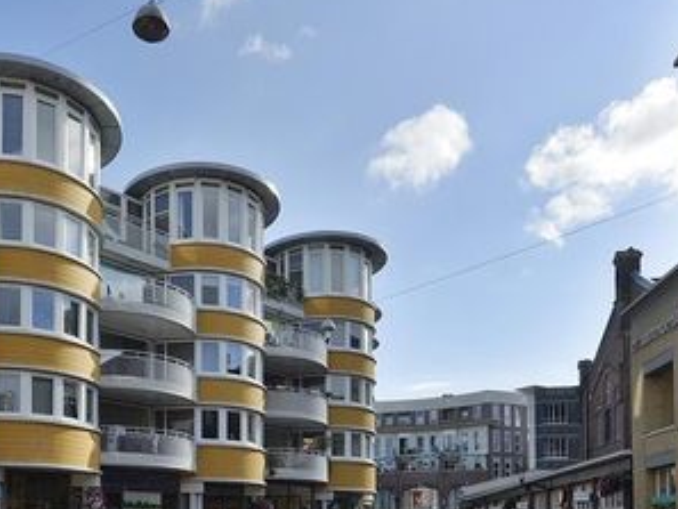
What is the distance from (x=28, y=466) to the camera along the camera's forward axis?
3352 cm

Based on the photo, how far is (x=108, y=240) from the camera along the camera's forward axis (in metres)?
42.2

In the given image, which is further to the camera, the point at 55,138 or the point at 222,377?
the point at 222,377

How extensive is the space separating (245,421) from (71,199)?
14.1 m

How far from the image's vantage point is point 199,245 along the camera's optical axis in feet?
152

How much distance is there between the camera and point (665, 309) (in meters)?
33.5

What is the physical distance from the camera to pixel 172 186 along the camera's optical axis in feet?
153

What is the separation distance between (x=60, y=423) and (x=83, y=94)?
31.3 ft

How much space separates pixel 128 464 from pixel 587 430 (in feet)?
76.9

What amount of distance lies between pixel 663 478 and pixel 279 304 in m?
24.3

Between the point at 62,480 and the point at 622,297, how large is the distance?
22.7 meters

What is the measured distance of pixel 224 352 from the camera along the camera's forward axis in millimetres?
46456

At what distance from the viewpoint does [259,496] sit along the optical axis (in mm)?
48950

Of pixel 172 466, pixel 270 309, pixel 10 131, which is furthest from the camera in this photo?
pixel 270 309

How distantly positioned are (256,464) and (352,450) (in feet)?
40.2

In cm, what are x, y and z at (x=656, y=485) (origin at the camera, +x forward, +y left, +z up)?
(3505, -860, -629)

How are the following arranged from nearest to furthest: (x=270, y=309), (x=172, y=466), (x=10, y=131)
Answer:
1. (x=10, y=131)
2. (x=172, y=466)
3. (x=270, y=309)

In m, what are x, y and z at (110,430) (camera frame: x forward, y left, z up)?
(39.51, 7.24, -5.58)

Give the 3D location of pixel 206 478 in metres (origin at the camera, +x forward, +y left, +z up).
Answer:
(44.74, 4.73, -8.00)

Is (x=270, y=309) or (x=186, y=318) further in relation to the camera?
(x=270, y=309)

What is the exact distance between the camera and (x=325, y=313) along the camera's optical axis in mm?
58468

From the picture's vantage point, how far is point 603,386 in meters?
50.0
